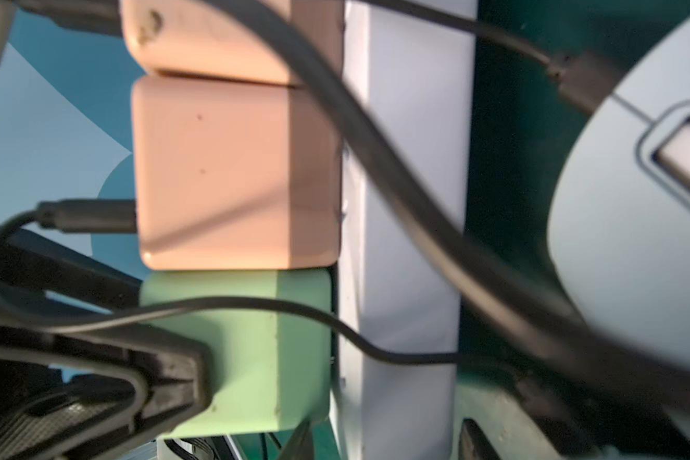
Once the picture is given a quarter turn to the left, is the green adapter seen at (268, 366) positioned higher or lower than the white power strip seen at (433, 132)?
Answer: lower
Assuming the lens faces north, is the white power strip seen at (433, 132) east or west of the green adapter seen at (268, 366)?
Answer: east
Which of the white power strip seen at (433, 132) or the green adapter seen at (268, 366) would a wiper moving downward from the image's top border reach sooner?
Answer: the white power strip
